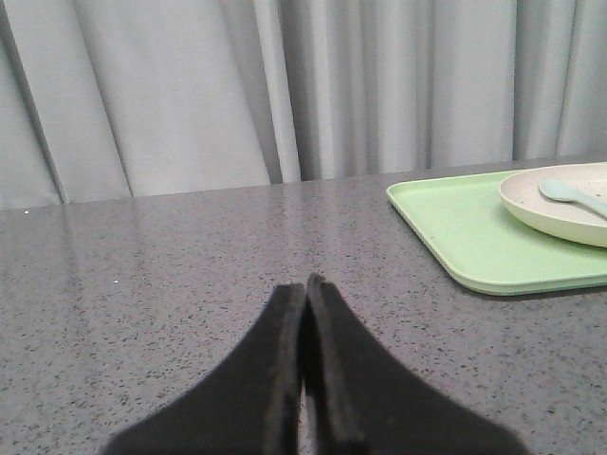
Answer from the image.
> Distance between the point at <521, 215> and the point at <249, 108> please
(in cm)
37.0 cm.
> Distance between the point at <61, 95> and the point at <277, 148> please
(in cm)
28.0 cm.
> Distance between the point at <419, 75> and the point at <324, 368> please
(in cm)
61.6 cm.
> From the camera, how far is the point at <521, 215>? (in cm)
40.6 cm.
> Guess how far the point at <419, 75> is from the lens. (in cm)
63.7 cm.
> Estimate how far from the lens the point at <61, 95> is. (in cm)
58.8 cm.
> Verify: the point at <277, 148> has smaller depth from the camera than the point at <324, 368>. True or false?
False.
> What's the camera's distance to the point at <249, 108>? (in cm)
62.7 cm.
